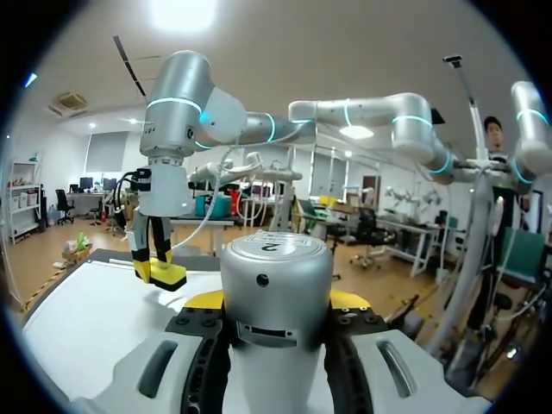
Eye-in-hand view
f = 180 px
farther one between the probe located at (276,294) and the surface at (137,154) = the surface at (137,154)
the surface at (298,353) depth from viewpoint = 0.2 feet
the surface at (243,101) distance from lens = 9.6 feet
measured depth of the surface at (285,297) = 0.2 feet
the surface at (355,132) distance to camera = 12.1 feet
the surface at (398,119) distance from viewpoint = 1.2 feet
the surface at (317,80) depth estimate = 6.8 feet
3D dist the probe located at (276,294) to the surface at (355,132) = 14.7 feet
